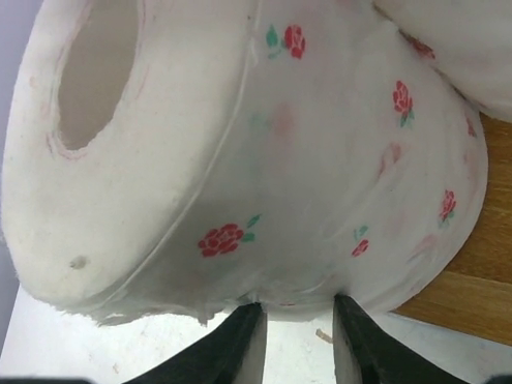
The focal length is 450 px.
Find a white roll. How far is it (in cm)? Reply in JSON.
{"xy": [245, 159], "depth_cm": 8.5}
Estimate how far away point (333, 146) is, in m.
0.100
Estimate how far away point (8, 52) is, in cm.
44.5
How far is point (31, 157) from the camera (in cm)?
11.9
